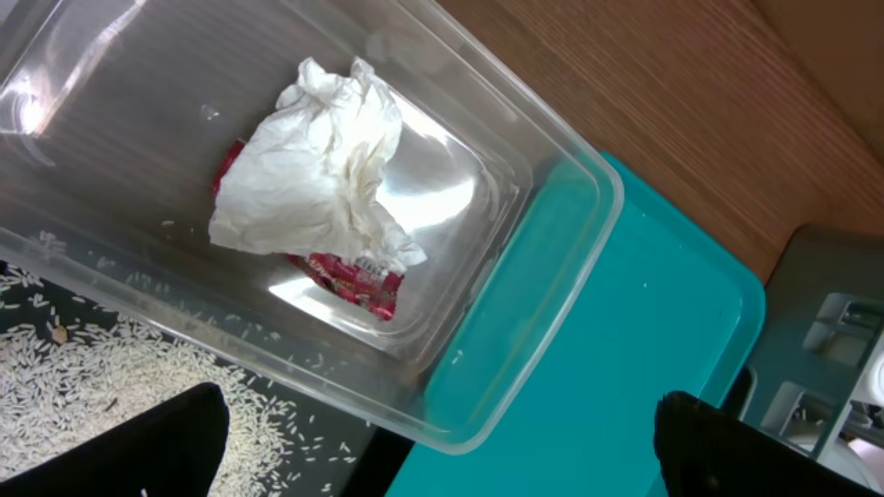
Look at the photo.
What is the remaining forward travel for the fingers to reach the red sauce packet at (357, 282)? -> 0.164 meters.
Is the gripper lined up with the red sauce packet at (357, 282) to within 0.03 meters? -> Nope.
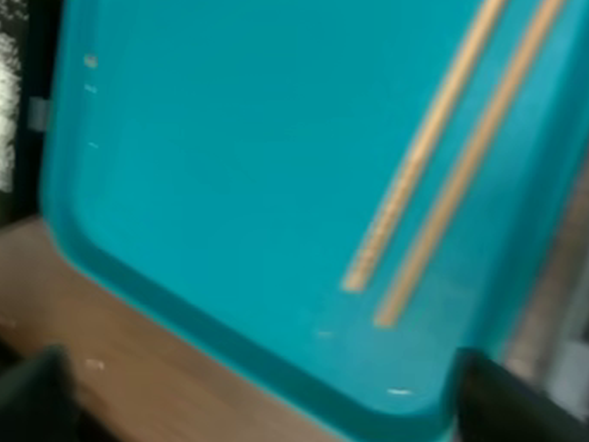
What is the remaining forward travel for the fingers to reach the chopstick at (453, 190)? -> 0.149 meters.
